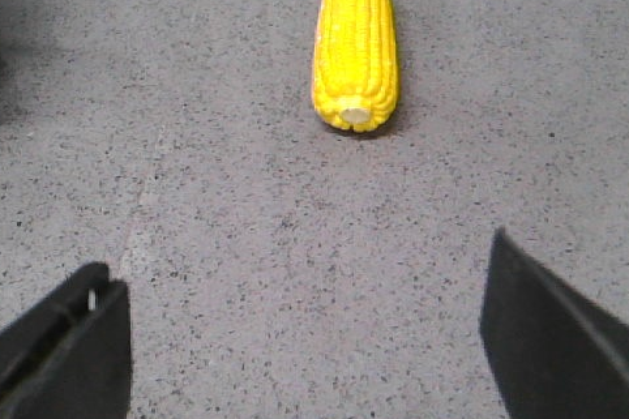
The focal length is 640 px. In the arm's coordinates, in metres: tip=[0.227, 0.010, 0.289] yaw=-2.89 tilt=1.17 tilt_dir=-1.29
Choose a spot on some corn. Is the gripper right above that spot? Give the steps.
Corn: pixel (355, 63)
Going straight down, the gripper lands: below the picture
Error right in the picture ≈ 0.025 m
Error up in the picture ≈ 0.231 m
Picture right, in the arm's axes = (cos(yaw), sin(yaw)) = (cos(-2.89), sin(-2.89)) = (-0.969, -0.249)
Picture up, in the arm's axes = (-sin(yaw), cos(yaw)) = (0.249, -0.969)
Move = error right × picture right + error up × picture up = 0.025 × (-0.969, -0.249) + 0.231 × (0.249, -0.969) = (0.033, -0.230) m
New position = tip + move = (0.227, 0.010) + (0.033, -0.230) = (0.260, -0.220) m
Distance to move = √(0.033² + (-0.230)²) = 0.232 m
Lined up (within 0.02 m)? 0.232 ≥ 0.02, so no
